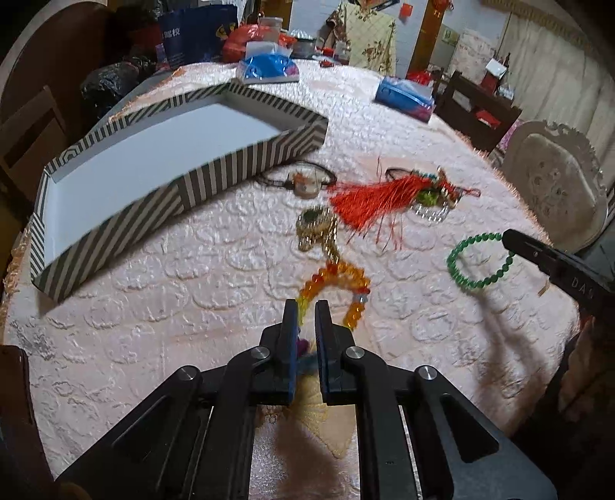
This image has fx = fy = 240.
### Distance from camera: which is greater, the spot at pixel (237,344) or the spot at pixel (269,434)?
The spot at pixel (237,344).

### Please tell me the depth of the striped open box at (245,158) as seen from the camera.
18.8 centimetres.

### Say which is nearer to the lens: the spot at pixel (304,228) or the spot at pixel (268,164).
The spot at pixel (304,228).

